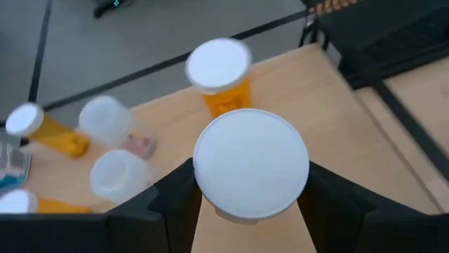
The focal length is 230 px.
distance from the white cap at (219, 60) to the bottle at (30, 124) is roughly 14.9 centimeters
In reality, the white cap at (219, 60) is 4.5 centimeters wide.
The bottle at (30, 124) has a depth from the camera of 16.8 centimeters.
The white cap at (219, 60) has a depth from the camera of 15.3 centimeters.
